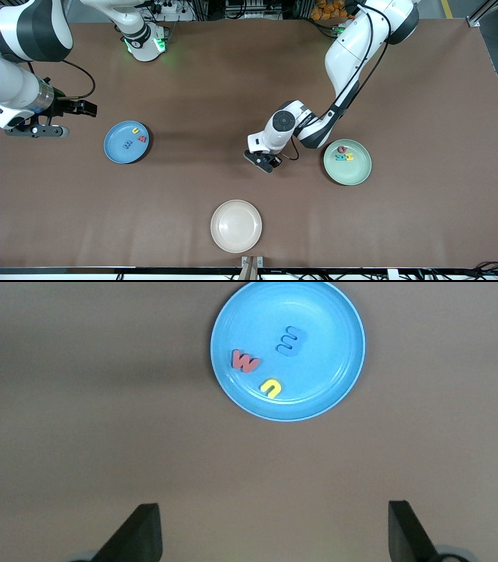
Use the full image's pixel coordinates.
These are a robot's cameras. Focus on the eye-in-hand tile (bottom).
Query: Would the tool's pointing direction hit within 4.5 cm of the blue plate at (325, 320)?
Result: Nope
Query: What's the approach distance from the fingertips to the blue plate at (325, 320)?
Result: Approx. 349 mm
